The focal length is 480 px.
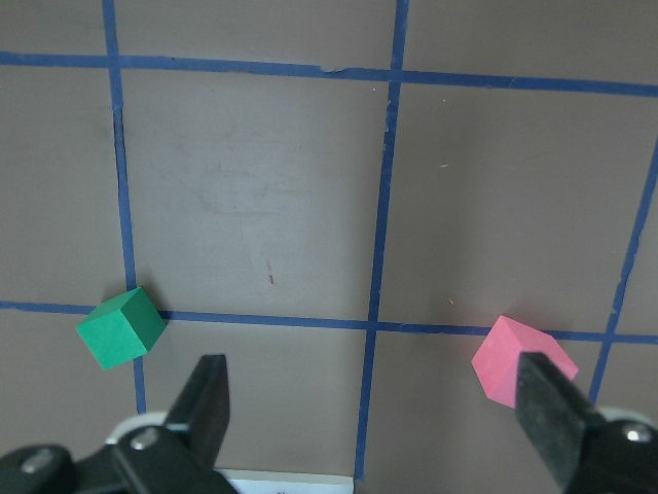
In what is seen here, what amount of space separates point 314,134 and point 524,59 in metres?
0.187

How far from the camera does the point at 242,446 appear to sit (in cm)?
53.2

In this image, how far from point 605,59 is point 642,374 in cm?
31.8

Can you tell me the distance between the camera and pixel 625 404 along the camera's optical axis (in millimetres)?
509

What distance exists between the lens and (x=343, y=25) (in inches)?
15.52

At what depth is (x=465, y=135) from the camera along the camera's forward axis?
1.382ft

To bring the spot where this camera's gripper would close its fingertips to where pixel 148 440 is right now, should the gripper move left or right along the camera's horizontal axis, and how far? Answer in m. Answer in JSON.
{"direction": "left", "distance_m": 0.050}

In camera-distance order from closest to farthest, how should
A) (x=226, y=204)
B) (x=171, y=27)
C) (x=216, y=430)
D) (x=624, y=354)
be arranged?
(x=216, y=430)
(x=171, y=27)
(x=226, y=204)
(x=624, y=354)

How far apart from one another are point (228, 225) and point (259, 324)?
106 mm

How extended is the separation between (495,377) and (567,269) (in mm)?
126

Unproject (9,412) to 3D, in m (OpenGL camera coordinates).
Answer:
(-0.356, -0.181, -0.520)

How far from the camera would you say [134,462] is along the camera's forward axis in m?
0.092

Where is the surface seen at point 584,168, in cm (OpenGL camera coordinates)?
(22.1, 6.9, -42.9)

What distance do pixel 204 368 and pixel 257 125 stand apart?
0.321 meters

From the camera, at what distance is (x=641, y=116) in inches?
16.33

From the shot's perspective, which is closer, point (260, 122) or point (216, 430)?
point (216, 430)

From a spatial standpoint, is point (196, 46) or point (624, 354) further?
point (624, 354)

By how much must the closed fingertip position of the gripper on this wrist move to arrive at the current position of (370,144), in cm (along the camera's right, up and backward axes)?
(1.8, 12.8, -26.6)

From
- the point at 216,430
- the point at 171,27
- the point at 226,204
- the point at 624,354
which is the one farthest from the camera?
the point at 624,354

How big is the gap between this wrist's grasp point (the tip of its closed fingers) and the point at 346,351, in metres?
0.340

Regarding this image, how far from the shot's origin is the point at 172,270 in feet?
1.525

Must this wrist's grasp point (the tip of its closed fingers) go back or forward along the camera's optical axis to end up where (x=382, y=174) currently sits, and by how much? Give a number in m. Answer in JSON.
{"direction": "forward", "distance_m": 0.274}

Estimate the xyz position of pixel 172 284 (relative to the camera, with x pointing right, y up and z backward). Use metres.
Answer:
(-0.161, -0.038, -0.470)

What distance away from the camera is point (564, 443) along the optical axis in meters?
0.113

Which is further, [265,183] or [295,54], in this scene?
[265,183]

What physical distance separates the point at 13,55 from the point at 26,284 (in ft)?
0.698

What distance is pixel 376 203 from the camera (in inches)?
17.40
